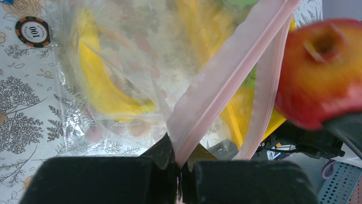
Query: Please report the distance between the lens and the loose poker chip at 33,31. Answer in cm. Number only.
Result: 24.5
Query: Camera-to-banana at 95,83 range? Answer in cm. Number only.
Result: 28.9
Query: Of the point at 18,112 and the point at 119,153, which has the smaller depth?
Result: point at 18,112
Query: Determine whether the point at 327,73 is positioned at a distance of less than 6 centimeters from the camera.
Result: no
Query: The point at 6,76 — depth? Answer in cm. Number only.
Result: 23.9
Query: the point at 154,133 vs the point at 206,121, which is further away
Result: point at 154,133
